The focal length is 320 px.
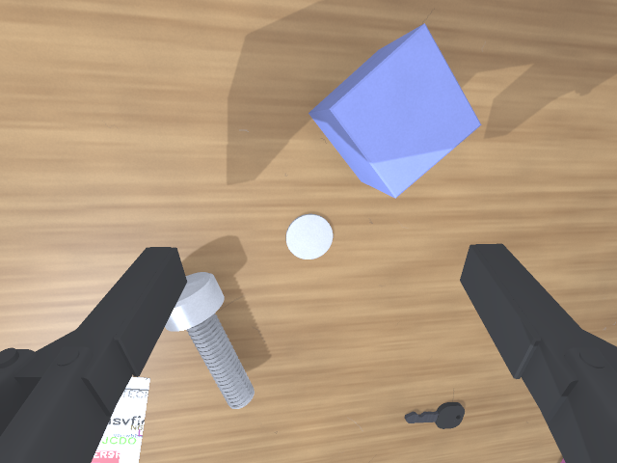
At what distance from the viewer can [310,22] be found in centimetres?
14.5

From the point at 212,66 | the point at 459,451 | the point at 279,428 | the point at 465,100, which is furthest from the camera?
the point at 459,451

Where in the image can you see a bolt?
[211,337]

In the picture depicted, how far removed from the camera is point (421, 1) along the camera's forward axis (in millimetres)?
151

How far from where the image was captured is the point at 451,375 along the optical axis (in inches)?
8.94

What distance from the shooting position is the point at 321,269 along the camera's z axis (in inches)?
7.24

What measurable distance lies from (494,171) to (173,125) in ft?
0.562

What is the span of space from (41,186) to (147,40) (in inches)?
3.17

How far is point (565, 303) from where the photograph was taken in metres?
0.225

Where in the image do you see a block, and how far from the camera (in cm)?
(397,114), 12.0 cm

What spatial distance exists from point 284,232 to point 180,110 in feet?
0.250

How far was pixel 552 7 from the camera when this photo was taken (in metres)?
0.162

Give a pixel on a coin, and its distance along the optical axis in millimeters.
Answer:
(308, 236), 174 millimeters

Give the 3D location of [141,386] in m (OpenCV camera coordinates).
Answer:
(-0.096, 0.089, 0.186)

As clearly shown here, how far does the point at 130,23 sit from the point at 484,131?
17.6 cm

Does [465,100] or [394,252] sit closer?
[465,100]

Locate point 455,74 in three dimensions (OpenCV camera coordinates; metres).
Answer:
(0.074, -0.079, 0.164)

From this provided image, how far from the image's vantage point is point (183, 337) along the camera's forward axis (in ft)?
0.595

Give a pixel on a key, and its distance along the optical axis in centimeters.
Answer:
(440, 417), 23.3 centimeters

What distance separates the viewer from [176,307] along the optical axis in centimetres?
14.3

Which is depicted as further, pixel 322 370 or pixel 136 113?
pixel 322 370
